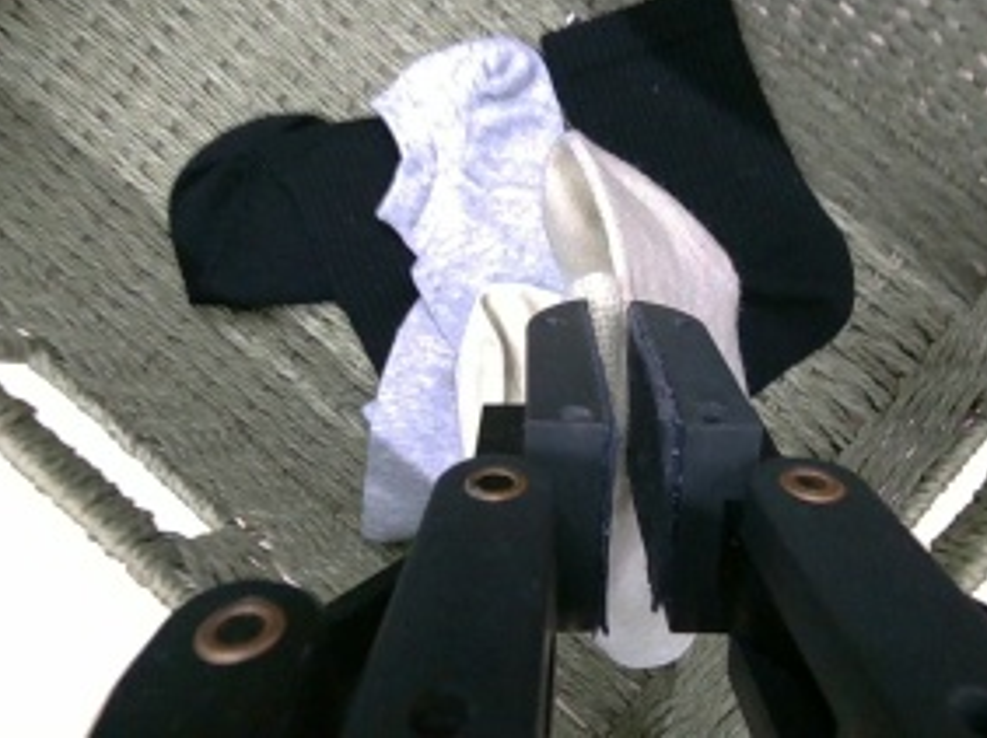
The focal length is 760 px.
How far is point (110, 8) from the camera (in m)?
0.31
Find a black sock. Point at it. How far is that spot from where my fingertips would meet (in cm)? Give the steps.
Where the fingertips would meet: at (601, 362), depth ≈ 11.2 cm
Black sock: at (663, 99), depth ≈ 28.8 cm
Ahead = object depth − fingertip depth = 28.8 − 11.2 = 17.6 cm
Right of the fingertips ≈ 3.7 cm
Down from the fingertips ≈ -8.9 cm
Total distance = √(ahead² + right² + down²) = √(17.6² + 3.7² + (-8.9)²) = 20.1 cm
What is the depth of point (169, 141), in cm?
30.5
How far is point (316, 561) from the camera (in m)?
0.25
